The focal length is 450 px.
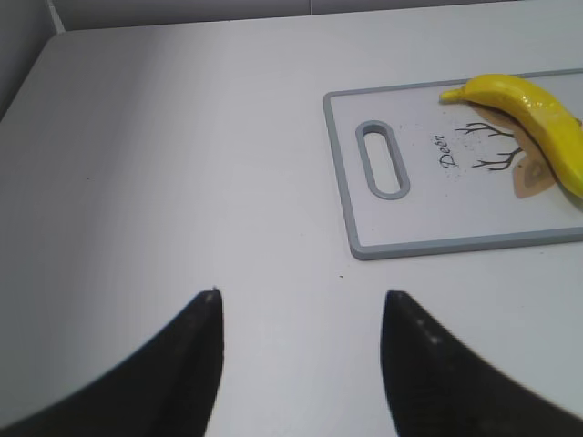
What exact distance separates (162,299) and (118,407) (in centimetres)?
32.1

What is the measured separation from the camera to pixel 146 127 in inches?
20.18

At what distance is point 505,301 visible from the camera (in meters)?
0.357

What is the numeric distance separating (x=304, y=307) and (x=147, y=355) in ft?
0.939

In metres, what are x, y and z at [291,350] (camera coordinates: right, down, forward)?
(-0.002, 0.110, 0.342)

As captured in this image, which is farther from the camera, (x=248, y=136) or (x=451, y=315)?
(x=248, y=136)

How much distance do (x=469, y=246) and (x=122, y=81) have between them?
0.454 metres

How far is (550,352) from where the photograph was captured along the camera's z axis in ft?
1.082

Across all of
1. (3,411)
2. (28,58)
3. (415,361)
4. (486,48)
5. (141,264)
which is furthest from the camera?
(28,58)

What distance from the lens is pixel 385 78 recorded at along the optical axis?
543 millimetres

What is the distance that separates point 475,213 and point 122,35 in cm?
53.4

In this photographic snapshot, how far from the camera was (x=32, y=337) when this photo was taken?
1.179 feet

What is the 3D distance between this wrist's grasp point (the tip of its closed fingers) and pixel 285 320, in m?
0.244

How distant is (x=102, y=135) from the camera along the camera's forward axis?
1.665 ft

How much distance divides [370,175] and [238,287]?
6.65 inches

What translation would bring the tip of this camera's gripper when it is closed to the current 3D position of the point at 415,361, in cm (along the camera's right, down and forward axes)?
(2.3, -0.1, -2.9)

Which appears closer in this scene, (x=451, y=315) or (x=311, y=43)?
(x=451, y=315)

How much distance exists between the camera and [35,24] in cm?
63.9

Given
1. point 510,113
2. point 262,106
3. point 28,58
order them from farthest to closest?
point 28,58, point 262,106, point 510,113

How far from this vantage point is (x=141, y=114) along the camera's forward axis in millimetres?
527

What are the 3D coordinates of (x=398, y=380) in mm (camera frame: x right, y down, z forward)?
(24, 40, 104)

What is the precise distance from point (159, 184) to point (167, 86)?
164 millimetres

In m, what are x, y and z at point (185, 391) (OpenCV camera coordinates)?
(-0.021, 0.036, 0.086)

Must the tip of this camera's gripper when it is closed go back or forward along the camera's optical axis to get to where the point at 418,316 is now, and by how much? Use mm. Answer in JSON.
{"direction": "back", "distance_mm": 19}

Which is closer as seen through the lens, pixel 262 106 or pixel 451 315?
pixel 451 315

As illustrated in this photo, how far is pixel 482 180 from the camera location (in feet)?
1.402

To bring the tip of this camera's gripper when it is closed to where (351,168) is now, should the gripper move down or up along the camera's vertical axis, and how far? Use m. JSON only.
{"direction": "up", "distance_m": 0.069}
